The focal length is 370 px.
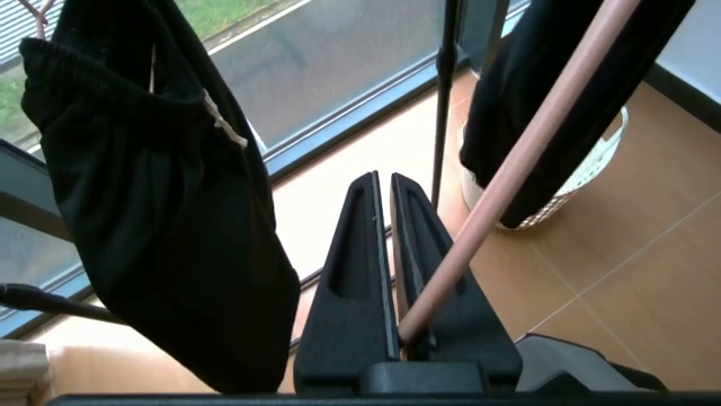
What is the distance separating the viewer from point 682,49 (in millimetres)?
1316

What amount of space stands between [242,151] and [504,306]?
3.195ft

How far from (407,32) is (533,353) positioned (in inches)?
46.36

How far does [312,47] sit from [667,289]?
1.362 m

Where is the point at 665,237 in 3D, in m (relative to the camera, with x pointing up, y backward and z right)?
(-0.115, -1.178, 0.996)

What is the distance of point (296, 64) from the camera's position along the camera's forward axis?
4.164ft

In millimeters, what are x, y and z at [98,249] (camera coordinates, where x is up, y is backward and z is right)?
(-33, -250, -178)

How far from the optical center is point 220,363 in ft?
1.275

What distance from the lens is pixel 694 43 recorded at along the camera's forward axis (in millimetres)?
1278

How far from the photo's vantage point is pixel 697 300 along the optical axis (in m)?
1.085

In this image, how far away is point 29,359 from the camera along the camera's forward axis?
1.215m

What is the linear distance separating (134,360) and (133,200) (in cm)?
130.2

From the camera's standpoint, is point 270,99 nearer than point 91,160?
No

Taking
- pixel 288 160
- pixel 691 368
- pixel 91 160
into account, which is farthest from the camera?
pixel 288 160

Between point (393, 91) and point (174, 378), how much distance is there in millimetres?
1359

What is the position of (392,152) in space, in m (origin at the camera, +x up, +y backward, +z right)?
(0.201, -1.496, 0.142)

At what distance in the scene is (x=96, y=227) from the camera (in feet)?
0.822

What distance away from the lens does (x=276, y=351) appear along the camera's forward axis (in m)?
0.507

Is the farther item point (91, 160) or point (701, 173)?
point (701, 173)

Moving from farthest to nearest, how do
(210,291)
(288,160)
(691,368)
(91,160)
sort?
(288,160) > (691,368) > (210,291) > (91,160)

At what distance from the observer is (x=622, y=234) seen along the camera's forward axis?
120.4cm

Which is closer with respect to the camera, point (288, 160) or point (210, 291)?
point (210, 291)

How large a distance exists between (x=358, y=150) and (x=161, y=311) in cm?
127.8
